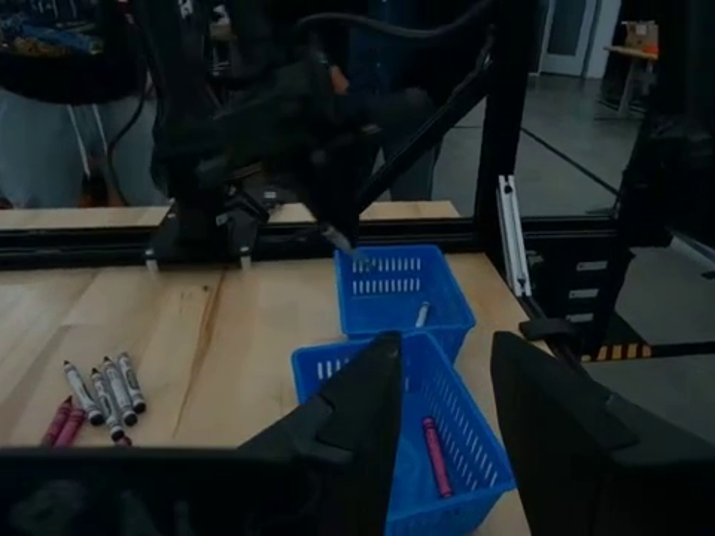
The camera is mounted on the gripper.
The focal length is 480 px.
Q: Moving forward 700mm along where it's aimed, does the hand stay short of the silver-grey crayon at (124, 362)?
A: No.
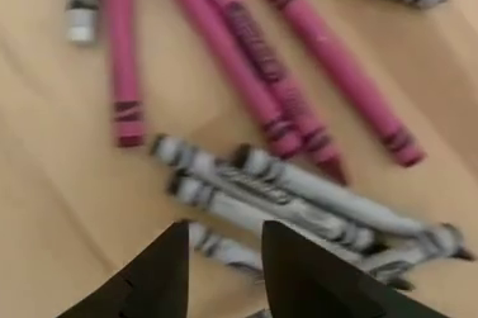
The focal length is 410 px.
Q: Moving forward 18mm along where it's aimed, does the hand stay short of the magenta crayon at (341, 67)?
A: Yes.
